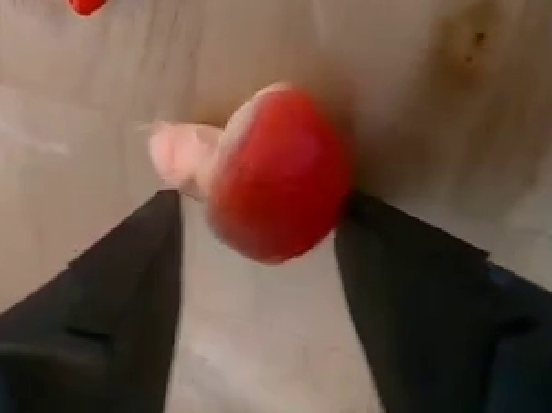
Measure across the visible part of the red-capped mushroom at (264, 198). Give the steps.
Real size ≈ 2.4 cm
Edge pixels: (235, 113), (285, 260)
Apparent size = √((285 − 235)² + (260 − 113)²) = 155 px
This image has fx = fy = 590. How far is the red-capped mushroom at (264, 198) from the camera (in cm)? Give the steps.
Distance = focal length × real size / apparent size = 590 × 2.4 / 155 = 9.1 cm
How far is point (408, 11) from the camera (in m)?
0.09
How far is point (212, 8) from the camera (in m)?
0.10
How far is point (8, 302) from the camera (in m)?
0.15
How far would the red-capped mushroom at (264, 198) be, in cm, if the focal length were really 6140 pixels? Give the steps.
Distance = focal length × real size / apparent size = 6140 × 2.4 / 155 = 95.1 cm
